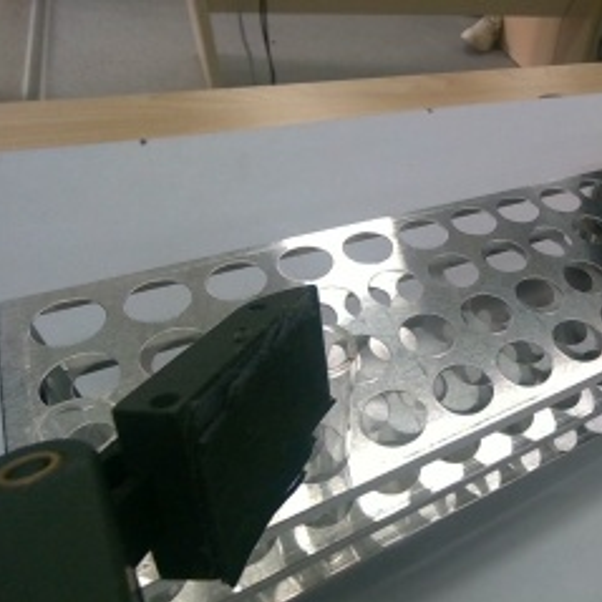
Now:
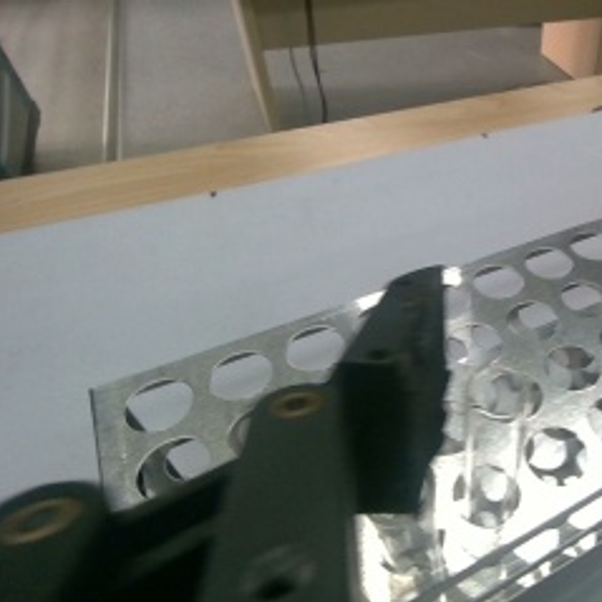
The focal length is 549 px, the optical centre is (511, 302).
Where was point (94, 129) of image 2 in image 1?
[13, 73]
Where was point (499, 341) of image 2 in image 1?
[421, 287]
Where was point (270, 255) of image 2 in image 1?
[200, 206]
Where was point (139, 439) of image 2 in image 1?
[45, 352]
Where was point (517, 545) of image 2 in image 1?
[419, 464]
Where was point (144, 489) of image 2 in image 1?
[46, 399]
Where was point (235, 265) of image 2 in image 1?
[162, 213]
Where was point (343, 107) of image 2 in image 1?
[293, 80]
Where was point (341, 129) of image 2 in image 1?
[284, 92]
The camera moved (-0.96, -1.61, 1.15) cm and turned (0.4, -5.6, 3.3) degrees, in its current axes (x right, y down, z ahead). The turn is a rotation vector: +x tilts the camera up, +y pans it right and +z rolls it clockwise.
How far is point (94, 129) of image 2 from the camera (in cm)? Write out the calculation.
Match in image 1: (13, 73)
Lens distortion: small
With the camera's turn undone = (13, 73) rotated by (-0.4, 5.6, -3.3) degrees = (93, 120)
Parallax in y = 120 - 129 = -9 px, too small to triangulate
Depth by eye ≈ 170.2 cm
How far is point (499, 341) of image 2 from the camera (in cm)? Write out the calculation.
Match in image 1: (421, 287)
Lens distortion: small
With the camera's turn undone = (421, 287) rotated by (-0.4, 5.6, -3.3) degrees = (475, 295)
Parallax in y = 295 - 341 = -46 px
Pixels from centre = 295 - 302 = -7 px
Depth = (focal length * move down - pixels from centre * move ahead) / parallax = (549 * (-1.61) - (-7) * 1.15) / (-46) = (-883.89 - (-8.05)) / (-46) = -875.84 / (-46) = 19.0 cm
